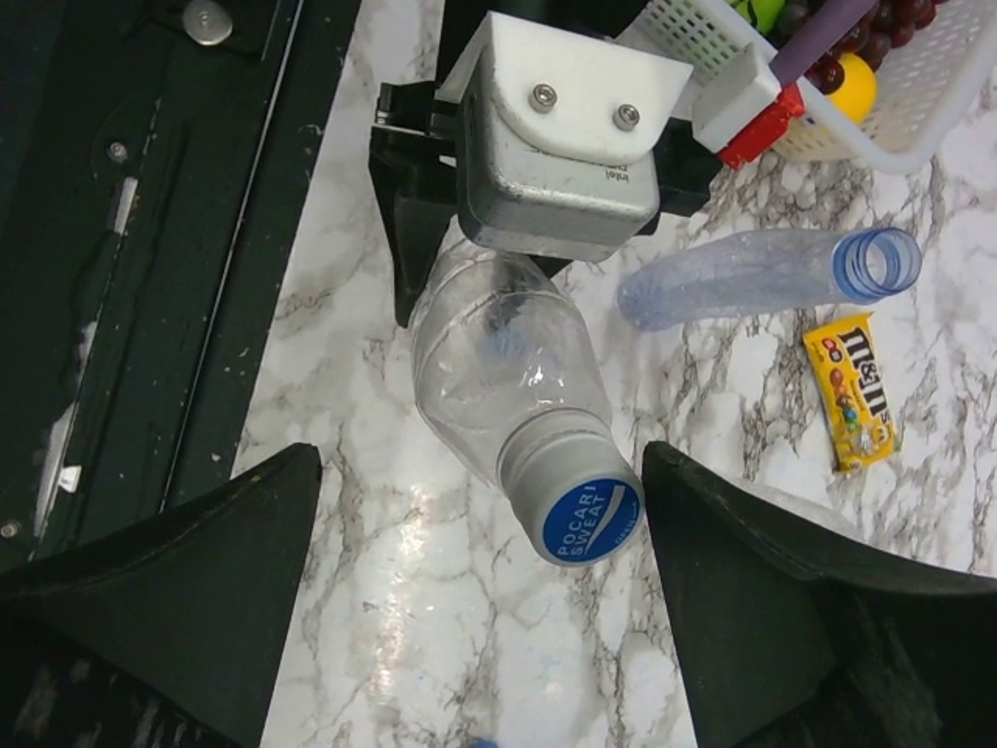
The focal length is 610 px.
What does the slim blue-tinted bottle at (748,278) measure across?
45 millimeters
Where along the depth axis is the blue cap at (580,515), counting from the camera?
140 millimeters
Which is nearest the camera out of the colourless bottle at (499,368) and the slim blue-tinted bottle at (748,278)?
the colourless bottle
